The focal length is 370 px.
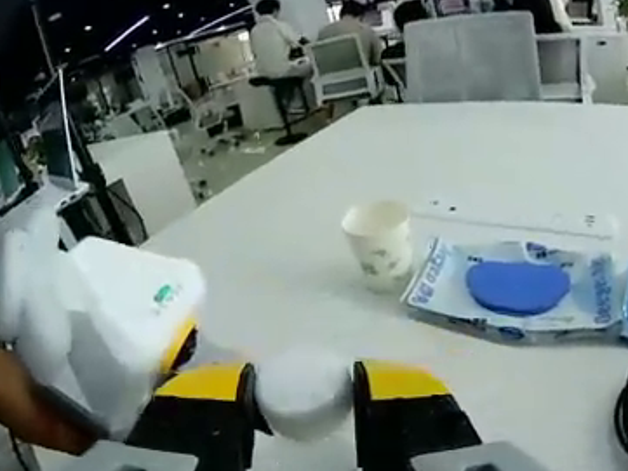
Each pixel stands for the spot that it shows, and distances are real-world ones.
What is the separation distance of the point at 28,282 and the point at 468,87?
1214mm

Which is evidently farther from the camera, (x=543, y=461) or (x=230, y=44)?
(x=230, y=44)

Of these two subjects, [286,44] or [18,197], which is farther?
[286,44]

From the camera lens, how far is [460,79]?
3.425 feet

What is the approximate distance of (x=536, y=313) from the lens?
30.3 centimetres

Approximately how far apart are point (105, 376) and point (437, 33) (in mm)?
1274

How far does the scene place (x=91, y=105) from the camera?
15.225 feet

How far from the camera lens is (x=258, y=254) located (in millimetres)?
548

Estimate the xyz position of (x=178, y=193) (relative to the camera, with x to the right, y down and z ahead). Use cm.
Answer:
(-84.4, -25.1, 218.1)

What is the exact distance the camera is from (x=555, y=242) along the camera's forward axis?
38.7 centimetres

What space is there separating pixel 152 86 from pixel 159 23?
1.12 meters

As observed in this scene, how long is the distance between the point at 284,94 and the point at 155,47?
288.0 centimetres

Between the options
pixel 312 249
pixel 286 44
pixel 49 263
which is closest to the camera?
pixel 49 263

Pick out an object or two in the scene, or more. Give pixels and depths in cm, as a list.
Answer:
- white strip [517,219]: 44.8 cm
- blue disc [517,285]: 33.4 cm
- white table [578,150]: 55.5 cm
- white cap [303,393]: 10.2 cm
- paper cup [380,242]: 37.9 cm

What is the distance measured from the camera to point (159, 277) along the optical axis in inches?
4.85

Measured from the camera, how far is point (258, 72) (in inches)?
143.58

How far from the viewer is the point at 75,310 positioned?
96mm

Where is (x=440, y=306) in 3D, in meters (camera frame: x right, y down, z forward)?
(0.128, 0.073, 0.353)
